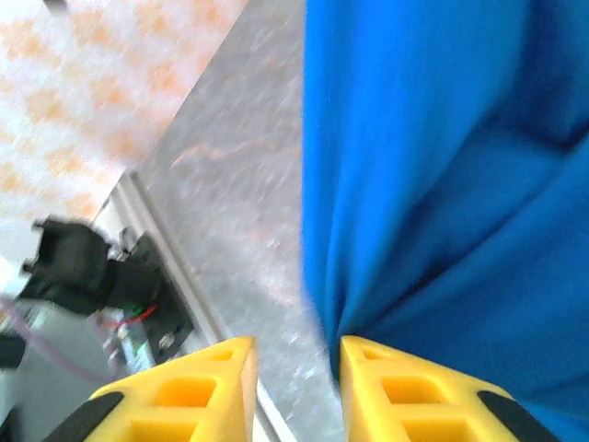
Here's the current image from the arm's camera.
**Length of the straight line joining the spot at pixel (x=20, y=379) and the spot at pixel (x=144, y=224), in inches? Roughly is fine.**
15

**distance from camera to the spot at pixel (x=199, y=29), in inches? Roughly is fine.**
25

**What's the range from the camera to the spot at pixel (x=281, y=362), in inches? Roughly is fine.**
12

